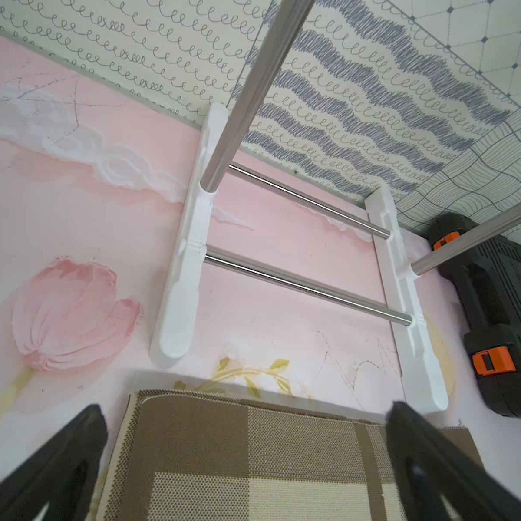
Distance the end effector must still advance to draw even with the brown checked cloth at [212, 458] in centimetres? Approx. 9.3 cm.
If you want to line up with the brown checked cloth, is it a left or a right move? Should be left.
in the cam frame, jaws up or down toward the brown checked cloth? Down, in its own frame.
